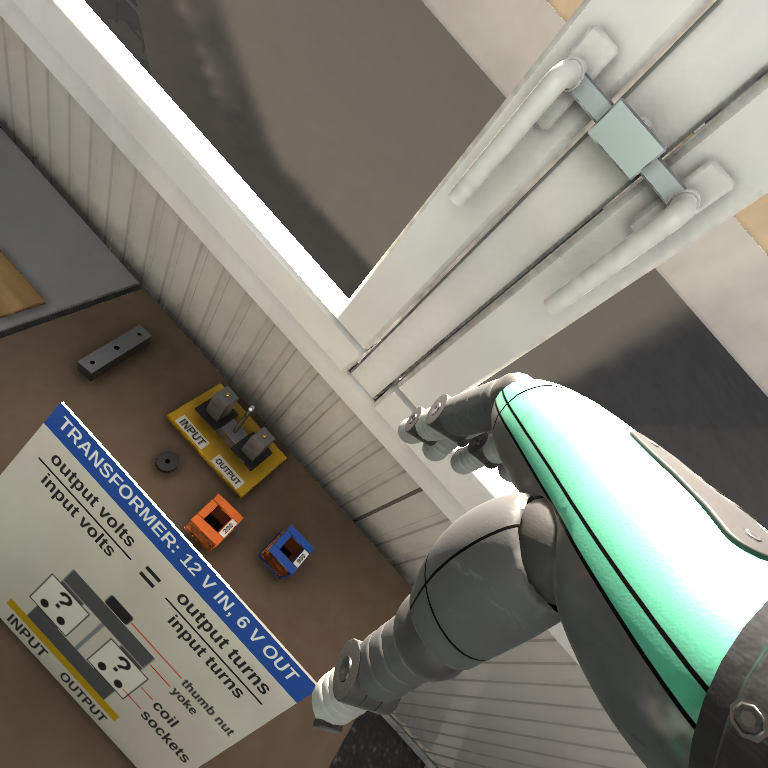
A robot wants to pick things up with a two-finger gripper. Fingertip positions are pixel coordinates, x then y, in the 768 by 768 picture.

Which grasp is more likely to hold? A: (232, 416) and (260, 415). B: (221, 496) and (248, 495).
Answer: A

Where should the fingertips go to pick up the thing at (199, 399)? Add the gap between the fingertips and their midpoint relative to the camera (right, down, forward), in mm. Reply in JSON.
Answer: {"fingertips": [[240, 404], [251, 426]], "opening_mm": 45, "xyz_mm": [-236, 54, 728]}

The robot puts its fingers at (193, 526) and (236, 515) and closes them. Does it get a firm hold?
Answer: No

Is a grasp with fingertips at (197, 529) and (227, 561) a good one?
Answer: No

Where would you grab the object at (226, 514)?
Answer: [[196, 506], [230, 539]]

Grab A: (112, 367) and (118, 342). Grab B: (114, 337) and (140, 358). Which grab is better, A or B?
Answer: B

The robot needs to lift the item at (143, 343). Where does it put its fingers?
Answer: [[97, 342], [140, 363]]

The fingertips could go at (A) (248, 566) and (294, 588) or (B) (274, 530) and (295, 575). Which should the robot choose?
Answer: B

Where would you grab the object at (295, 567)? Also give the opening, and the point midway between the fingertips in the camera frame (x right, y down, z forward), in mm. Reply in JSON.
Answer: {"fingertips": [[270, 535], [300, 568]], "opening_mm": 79, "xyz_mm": [-172, 294, 747]}

